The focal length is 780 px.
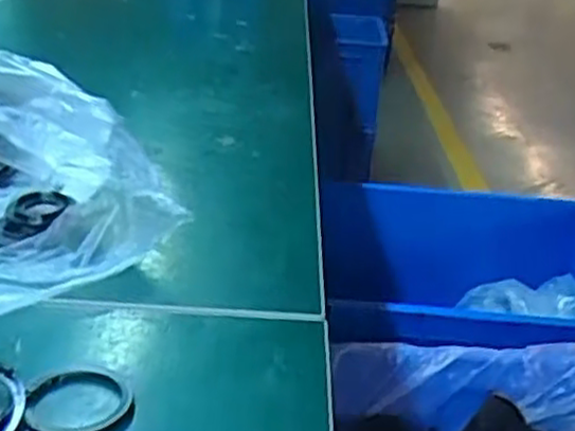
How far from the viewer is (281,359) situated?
1.322ft

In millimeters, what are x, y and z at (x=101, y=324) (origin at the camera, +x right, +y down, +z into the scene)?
(-99, 58, 418)

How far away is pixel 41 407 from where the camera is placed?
358 mm

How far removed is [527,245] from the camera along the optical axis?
53.77 inches

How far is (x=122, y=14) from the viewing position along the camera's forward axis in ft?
3.320

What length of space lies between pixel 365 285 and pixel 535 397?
0.447 m

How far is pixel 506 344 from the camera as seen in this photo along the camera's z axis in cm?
94.3

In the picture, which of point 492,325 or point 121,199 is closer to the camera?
point 121,199

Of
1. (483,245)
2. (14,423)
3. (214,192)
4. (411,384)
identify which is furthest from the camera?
(483,245)

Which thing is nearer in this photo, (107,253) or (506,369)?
(107,253)

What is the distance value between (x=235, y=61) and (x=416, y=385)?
422 mm

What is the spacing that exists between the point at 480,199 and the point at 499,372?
0.439 m

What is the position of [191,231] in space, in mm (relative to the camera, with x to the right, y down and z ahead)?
(-60, 10, 492)

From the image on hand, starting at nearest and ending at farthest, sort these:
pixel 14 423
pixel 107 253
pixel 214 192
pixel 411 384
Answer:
pixel 14 423
pixel 107 253
pixel 214 192
pixel 411 384

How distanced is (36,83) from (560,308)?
39.93 inches

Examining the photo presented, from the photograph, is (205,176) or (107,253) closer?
(107,253)

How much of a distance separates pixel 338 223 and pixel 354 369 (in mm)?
372

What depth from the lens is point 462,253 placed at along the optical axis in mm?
1351

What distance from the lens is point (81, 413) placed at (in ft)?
1.169

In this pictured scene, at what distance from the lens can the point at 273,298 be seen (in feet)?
1.484

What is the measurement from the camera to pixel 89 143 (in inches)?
19.47

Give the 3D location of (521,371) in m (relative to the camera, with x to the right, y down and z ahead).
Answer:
(0.276, 0.184, 0.916)

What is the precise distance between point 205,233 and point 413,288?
923mm
